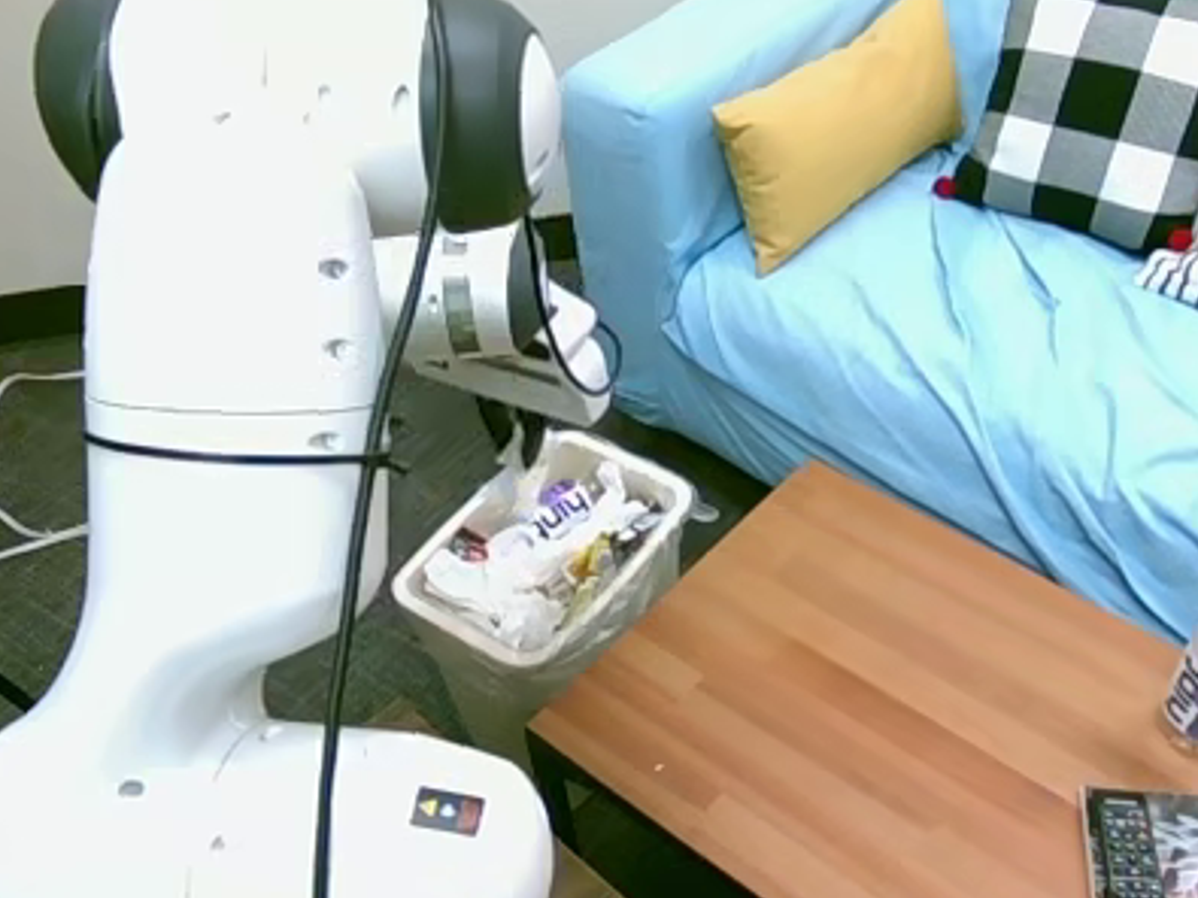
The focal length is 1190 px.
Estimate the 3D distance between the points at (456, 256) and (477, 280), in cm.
2.6
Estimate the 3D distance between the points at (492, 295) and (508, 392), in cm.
21.3
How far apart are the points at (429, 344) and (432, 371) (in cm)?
22.7
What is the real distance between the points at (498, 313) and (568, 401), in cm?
18.2
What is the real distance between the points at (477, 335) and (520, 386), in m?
0.181
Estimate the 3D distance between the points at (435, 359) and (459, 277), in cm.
6.9
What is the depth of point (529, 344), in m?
0.913
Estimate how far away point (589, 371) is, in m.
1.040
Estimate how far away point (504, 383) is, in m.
1.079
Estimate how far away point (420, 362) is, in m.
0.909
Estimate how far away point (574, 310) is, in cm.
103.0
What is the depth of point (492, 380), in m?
1.084
